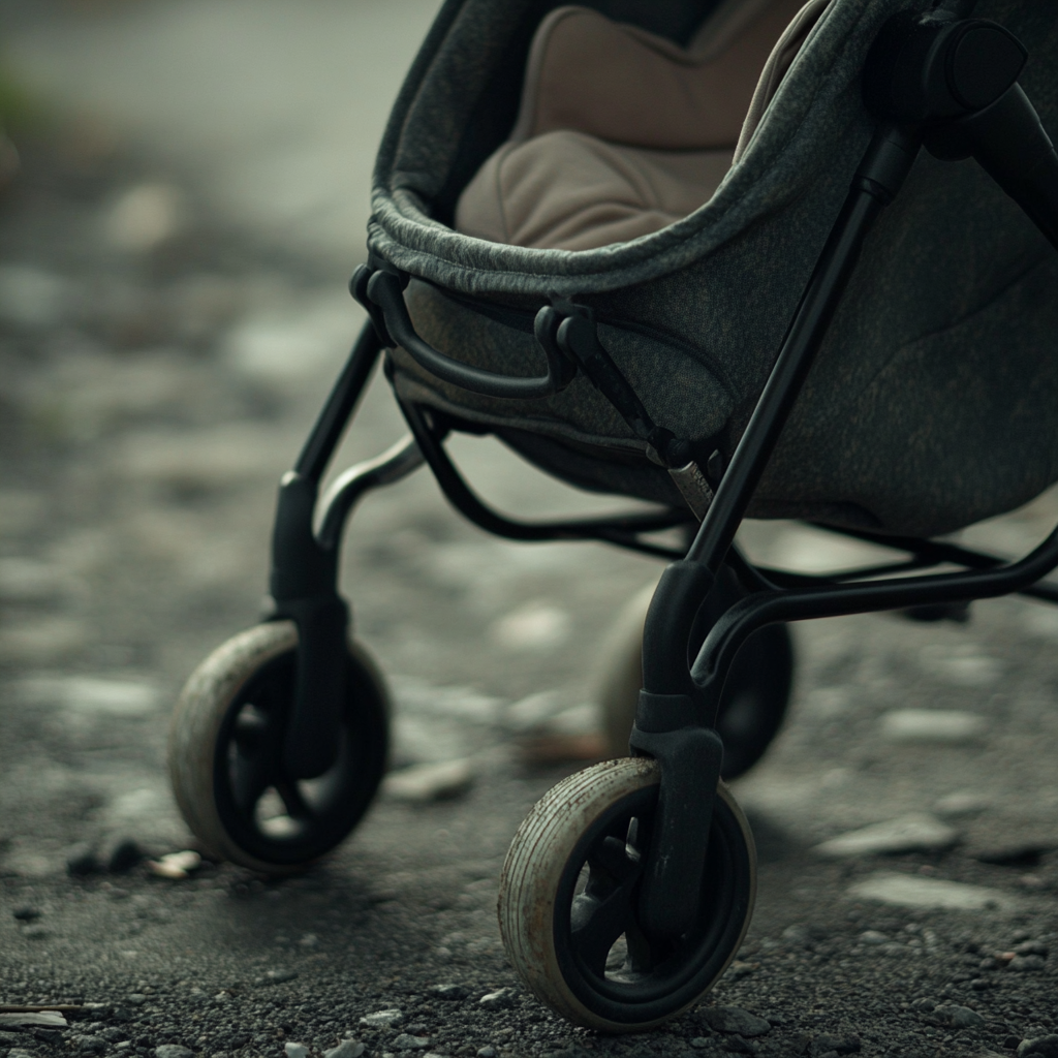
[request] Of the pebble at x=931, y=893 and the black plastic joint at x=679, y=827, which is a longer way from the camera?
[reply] the pebble
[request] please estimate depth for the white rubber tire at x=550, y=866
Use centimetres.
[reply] 124.5 cm
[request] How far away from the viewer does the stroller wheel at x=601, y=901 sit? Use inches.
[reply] 50.3 in
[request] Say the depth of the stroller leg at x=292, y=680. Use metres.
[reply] 1.529 m
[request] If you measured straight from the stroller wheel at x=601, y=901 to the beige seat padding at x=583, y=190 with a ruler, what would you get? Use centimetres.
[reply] 47.1 cm
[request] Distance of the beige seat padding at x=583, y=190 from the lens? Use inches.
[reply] 54.1 in
